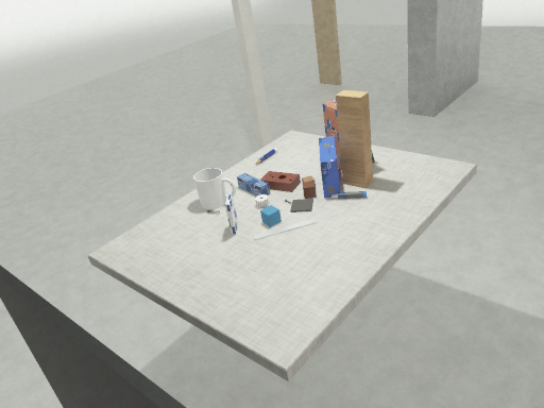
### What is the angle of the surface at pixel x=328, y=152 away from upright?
90 degrees

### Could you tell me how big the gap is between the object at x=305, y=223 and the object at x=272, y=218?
18 mm

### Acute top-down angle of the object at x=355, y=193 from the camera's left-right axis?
10 degrees

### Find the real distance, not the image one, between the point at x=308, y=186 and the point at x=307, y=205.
56 mm

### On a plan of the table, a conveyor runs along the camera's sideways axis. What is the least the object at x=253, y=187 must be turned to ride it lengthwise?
49 degrees

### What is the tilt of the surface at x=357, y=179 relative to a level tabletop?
90 degrees

